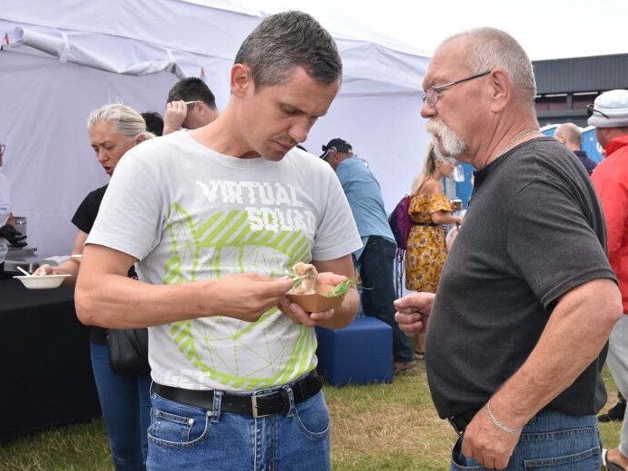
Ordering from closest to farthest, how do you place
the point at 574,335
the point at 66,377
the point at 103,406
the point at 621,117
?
the point at 574,335 < the point at 103,406 < the point at 621,117 < the point at 66,377

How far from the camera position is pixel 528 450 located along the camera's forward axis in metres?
1.60

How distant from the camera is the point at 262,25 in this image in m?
1.54

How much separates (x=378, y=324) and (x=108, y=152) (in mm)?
3331

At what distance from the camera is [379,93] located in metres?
8.15

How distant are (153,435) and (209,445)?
14cm

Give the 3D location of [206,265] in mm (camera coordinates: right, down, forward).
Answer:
(-225, 62, 1531)

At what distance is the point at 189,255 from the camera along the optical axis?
1.53 metres

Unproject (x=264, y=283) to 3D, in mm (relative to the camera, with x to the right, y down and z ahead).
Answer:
(-92, 89, 1354)

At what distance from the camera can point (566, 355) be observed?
1429 millimetres

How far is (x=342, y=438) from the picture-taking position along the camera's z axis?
4448 mm

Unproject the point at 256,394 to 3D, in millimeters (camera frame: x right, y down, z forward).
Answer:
(-122, 335, 1538)

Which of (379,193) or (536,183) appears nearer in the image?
(536,183)

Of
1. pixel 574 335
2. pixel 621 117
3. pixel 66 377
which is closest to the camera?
pixel 574 335

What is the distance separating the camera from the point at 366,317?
237 inches

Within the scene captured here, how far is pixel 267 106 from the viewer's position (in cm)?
153

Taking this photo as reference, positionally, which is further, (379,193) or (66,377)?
(379,193)

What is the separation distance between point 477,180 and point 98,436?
3412 mm

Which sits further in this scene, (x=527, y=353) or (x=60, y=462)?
(x=60, y=462)

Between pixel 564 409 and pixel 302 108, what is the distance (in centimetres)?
86

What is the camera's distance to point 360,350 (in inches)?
219

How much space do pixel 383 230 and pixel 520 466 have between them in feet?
14.6

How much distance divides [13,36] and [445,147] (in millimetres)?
3377
